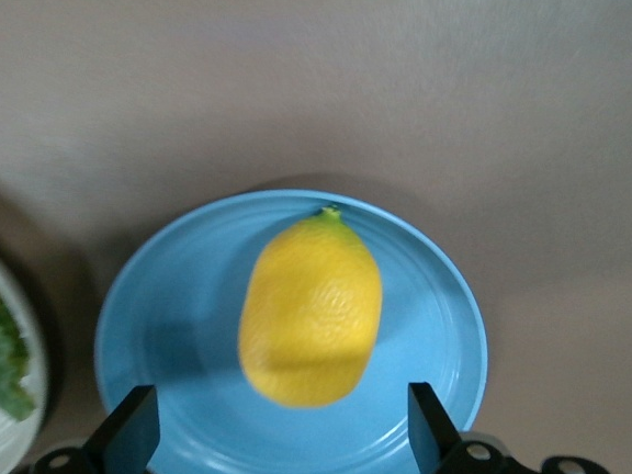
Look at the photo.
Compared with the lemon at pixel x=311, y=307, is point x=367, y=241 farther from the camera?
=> Yes
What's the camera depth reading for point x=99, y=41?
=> About 18.9 centimetres
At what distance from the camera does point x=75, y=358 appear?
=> About 24.0 centimetres
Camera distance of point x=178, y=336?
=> About 22.1 centimetres
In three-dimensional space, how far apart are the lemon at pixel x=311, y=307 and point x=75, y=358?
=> About 16.0 centimetres
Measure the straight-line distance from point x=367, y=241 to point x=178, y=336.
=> About 11.0 centimetres
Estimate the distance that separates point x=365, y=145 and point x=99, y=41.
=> About 13.1 centimetres
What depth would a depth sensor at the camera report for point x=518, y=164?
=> About 20.5 centimetres
